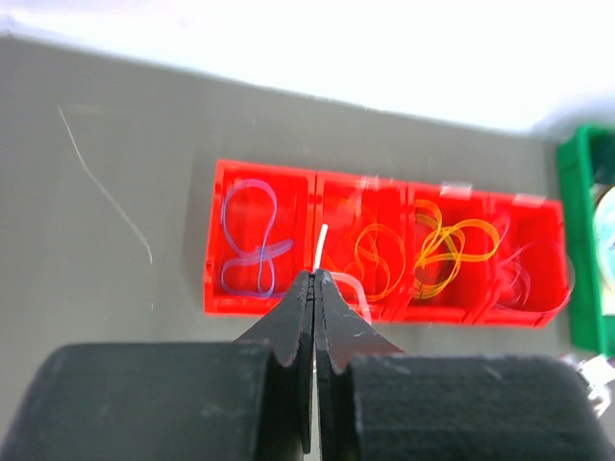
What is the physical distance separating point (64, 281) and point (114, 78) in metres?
0.283

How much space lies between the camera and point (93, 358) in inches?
1.33

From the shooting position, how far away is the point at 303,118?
0.565 m

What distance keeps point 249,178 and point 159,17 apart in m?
0.246

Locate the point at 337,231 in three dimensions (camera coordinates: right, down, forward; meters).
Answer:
(0.036, 0.001, 0.532)

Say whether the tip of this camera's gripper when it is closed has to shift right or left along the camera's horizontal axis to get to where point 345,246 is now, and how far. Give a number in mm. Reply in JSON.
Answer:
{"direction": "right", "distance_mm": 46}

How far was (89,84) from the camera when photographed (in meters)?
0.509

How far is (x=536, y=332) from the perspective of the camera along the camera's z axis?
58.1 cm

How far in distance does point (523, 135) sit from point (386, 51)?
30.9cm

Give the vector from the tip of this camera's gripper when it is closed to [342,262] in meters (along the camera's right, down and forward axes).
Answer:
(0.041, 0.025, 0.377)

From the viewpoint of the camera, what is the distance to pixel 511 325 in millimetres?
574

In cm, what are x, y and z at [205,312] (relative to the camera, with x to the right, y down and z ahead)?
(-13.0, 9.9, 45.3)

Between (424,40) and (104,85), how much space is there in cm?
43.8

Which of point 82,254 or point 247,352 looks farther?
point 82,254

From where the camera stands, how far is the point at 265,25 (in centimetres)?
48.6

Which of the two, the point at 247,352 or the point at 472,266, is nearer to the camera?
the point at 247,352

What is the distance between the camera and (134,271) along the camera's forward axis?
476 millimetres

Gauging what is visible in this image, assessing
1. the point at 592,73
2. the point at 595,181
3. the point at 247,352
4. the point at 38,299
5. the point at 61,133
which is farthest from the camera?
the point at 595,181

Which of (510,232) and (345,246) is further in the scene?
(510,232)

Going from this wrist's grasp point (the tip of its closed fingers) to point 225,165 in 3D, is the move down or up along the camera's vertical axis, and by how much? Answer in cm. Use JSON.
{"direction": "up", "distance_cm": 9.7}

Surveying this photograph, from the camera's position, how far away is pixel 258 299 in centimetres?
46.3

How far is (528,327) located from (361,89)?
0.455m

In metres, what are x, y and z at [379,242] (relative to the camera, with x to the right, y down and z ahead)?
(0.093, 0.016, 0.523)

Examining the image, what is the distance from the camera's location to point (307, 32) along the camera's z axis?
492 millimetres

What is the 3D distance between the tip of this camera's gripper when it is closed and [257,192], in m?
0.366

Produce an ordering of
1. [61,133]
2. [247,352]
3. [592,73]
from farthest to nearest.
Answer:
[592,73]
[61,133]
[247,352]

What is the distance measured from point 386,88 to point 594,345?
497 millimetres
